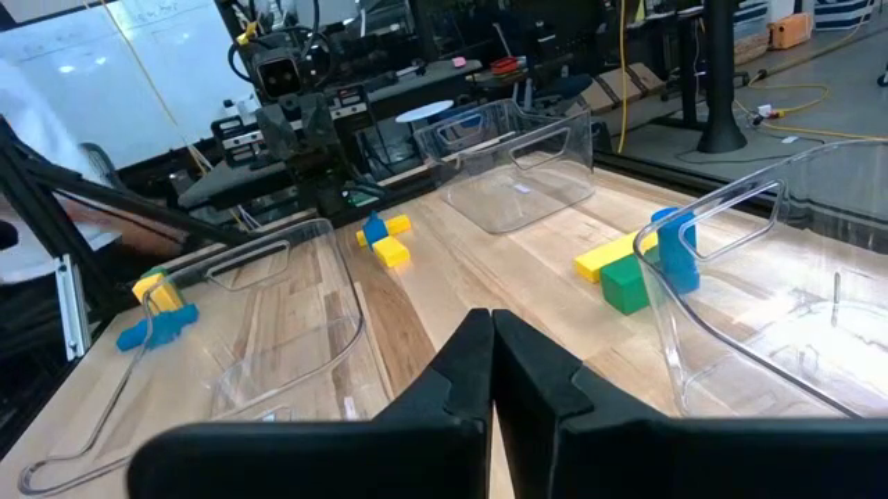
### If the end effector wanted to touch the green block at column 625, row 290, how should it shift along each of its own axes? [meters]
right: 0.119; down: 0.093; forward: 0.216

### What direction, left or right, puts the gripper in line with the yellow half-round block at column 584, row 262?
right

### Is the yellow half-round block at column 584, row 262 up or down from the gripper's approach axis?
down

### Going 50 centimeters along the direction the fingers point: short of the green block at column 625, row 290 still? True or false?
false

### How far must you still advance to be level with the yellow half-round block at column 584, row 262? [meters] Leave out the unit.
0.285

